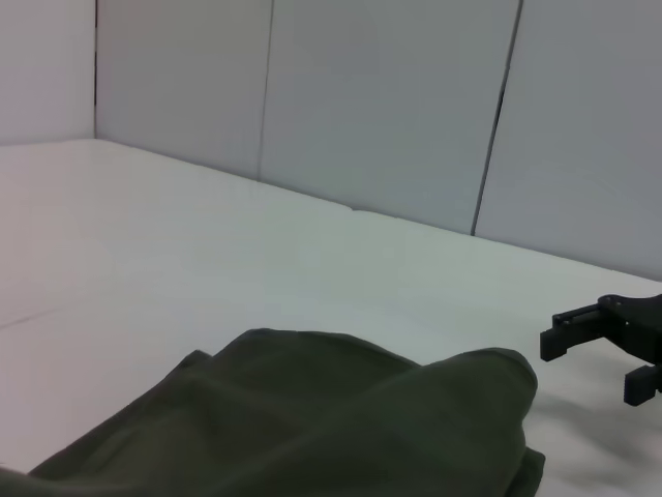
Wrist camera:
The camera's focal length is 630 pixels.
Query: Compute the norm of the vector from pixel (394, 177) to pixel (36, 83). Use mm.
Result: Around 647 mm.
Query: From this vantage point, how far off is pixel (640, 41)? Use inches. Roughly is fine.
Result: Around 29 in.
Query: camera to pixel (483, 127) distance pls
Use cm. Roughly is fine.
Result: Around 84 cm.
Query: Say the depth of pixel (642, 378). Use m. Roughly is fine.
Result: Around 0.40 m.
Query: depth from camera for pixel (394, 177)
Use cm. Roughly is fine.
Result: Around 92 cm.
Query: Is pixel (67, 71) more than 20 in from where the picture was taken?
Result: Yep.
